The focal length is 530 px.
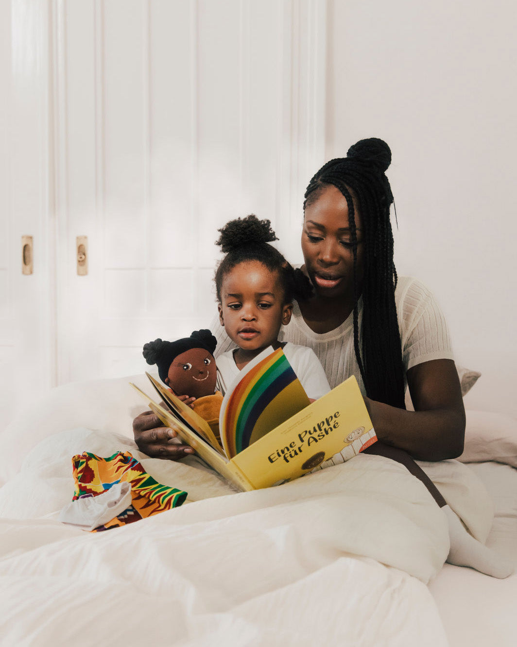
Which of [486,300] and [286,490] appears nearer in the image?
[286,490]

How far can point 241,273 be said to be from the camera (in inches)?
40.9

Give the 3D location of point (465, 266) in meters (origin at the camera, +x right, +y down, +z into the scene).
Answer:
(0.66, -0.18, 1.68)

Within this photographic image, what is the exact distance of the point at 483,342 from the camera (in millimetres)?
1670

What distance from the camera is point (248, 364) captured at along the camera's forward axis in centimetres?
66

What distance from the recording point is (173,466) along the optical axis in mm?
848

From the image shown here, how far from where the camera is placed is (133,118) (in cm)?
205

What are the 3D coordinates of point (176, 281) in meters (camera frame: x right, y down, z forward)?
(-0.32, -0.16, 2.04)

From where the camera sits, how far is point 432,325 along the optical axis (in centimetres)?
99

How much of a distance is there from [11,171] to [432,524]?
2120 mm

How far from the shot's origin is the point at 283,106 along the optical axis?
1.86 m

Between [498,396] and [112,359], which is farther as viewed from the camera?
[112,359]

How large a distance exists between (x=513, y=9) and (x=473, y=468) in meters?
1.41

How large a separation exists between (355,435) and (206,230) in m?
1.41

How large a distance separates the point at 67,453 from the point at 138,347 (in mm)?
1206

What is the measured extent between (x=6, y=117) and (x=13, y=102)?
7 centimetres

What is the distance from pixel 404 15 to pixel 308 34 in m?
0.32

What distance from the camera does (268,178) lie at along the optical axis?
193cm

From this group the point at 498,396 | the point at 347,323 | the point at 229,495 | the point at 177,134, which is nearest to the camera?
the point at 229,495

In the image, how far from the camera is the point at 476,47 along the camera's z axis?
1651mm

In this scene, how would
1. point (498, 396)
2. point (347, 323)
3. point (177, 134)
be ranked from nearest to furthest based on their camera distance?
point (347, 323), point (498, 396), point (177, 134)

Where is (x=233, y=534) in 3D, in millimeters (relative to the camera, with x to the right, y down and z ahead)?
(-26, 217, 546)

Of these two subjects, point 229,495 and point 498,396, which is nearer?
point 229,495
